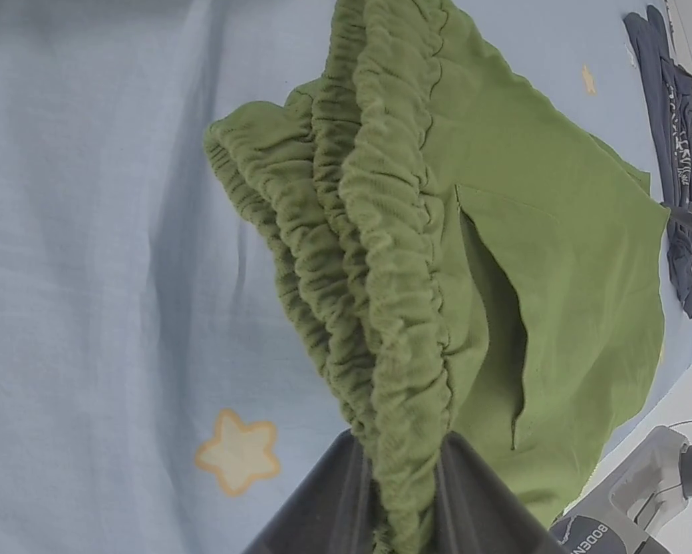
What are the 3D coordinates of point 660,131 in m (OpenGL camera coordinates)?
(0.501, 0.232, -0.383)

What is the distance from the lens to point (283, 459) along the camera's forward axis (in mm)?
140

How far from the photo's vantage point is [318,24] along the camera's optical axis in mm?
137

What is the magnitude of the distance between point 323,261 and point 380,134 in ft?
0.101

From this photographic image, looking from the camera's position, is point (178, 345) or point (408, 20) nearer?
point (408, 20)

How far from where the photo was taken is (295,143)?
8.2cm

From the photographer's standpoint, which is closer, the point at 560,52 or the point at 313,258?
the point at 313,258

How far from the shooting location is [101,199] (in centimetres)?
10.6

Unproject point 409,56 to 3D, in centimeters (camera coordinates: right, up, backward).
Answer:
(1.4, 5.2, -7.1)

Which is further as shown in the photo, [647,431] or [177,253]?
[647,431]

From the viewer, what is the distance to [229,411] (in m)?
0.130

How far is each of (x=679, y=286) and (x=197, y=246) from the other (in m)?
0.685

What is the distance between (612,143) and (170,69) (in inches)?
16.13

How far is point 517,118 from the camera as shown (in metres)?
0.163

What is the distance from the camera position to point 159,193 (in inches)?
4.54

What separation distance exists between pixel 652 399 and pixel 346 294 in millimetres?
586

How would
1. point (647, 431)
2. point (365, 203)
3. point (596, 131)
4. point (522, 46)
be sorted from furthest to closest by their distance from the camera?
point (647, 431)
point (596, 131)
point (522, 46)
point (365, 203)

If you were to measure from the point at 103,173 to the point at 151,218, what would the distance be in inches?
0.92

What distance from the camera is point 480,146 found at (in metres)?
0.157

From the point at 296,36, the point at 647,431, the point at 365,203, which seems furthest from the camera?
the point at 647,431

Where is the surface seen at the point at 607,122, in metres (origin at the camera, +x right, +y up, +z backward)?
(0.283, 0.170, -0.288)

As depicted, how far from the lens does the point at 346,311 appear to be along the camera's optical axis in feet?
0.266

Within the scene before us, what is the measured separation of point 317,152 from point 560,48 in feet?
1.042
